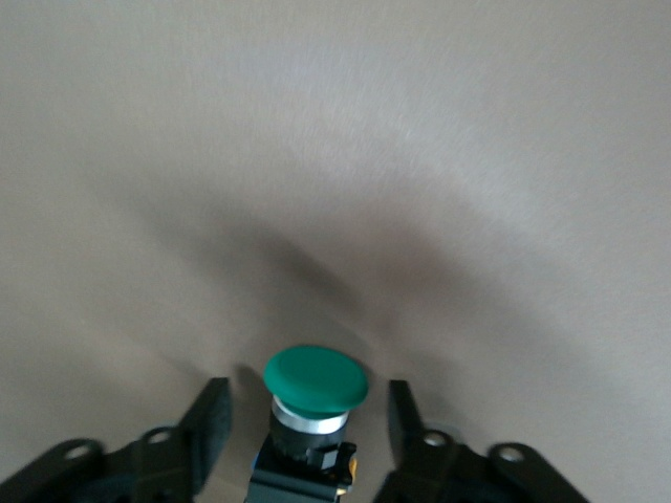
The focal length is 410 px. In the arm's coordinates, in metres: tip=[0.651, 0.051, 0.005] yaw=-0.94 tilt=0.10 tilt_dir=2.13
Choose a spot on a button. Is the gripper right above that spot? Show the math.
Button: at (315, 393)
Going straight down, the gripper lands at: (311, 400)
Gap right in the image ≈ 0.004 m
Gap up in the image ≈ 0.013 m
Image right, in the arm's axes = (cos(yaw), sin(yaw)) = (cos(-0.94), sin(-0.94)) = (0.590, -0.808)
Image up, in the arm's axes = (-sin(yaw), cos(yaw)) = (0.808, 0.590)
Move = gap right × image right + gap up × image up = 0.004 × (0.590, -0.808) + 0.013 × (0.808, 0.590) = (0.013, 0.004) m
New position = tip + move = (0.651, 0.051) + (0.013, 0.004) = (0.664, 0.055) m
Length of the move = √(0.013² + 0.004²) = 0.014 m
Lined up (within 0.02 m)? 0.014 < 0.02, so yes
